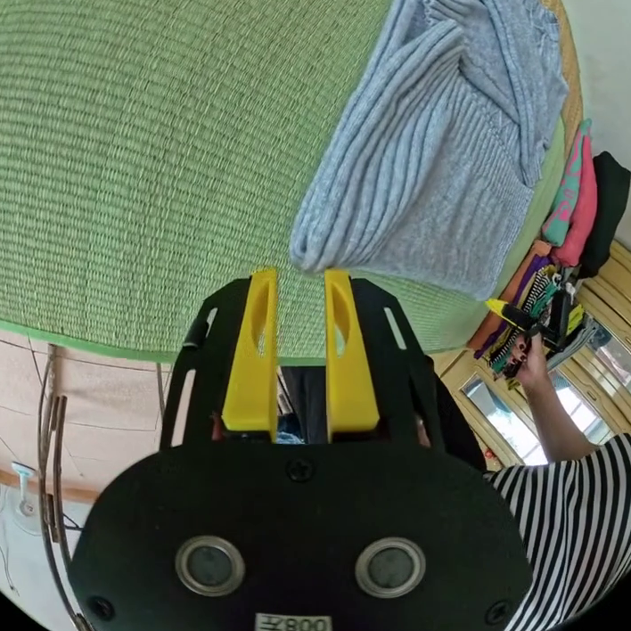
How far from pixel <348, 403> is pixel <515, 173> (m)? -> 0.416 metres
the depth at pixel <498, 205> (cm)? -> 28.5 centimetres
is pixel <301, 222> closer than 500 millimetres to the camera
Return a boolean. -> true
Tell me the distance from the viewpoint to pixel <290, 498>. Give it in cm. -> 4.7 centimetres
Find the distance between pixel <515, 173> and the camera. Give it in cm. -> 26.2 centimetres
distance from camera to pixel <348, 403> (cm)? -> 7.2 centimetres
